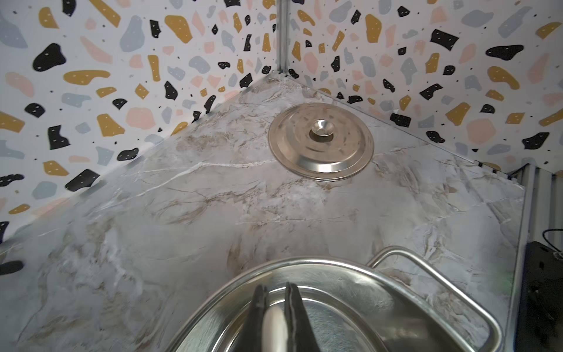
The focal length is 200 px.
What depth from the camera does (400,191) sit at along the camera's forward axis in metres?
0.415

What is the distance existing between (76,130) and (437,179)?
2.429 ft

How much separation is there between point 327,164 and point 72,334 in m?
0.497

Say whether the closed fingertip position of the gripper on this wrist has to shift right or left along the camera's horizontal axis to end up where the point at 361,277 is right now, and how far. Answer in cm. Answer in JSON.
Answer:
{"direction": "right", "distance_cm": 7.3}

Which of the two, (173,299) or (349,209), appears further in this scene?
(349,209)

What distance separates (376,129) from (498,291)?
369 mm

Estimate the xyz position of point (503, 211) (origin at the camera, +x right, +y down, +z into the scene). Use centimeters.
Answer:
(44.9, 5.3, 39.2)

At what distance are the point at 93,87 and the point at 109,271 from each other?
1.016 ft

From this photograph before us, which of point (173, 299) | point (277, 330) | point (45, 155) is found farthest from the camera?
point (45, 155)

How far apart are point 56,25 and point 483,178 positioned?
2.718 ft

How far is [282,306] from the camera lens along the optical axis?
193mm

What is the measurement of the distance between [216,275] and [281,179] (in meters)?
0.212

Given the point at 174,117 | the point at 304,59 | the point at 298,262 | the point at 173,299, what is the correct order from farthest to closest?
the point at 304,59 > the point at 174,117 > the point at 173,299 > the point at 298,262

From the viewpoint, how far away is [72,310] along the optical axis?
296 millimetres

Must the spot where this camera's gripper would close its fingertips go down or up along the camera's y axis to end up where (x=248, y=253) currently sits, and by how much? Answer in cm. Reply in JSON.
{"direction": "down", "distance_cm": 6.4}

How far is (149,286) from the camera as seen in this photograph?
31.5 centimetres

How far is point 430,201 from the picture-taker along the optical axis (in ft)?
1.318

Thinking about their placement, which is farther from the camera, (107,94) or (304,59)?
(304,59)

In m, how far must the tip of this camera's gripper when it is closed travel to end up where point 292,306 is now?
0.019

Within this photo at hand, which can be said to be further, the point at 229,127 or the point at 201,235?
the point at 229,127

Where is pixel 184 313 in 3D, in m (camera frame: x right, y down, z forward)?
(-0.141, 0.183, 0.295)

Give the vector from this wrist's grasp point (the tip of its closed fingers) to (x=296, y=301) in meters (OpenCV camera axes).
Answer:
(0.008, -0.005, -0.014)

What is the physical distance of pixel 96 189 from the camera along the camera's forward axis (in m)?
0.421

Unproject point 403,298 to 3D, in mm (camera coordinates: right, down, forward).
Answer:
(103, 89, 162)

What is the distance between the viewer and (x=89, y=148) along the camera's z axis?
1.324 ft

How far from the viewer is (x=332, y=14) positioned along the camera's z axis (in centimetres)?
52.4

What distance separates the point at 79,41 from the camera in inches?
12.74
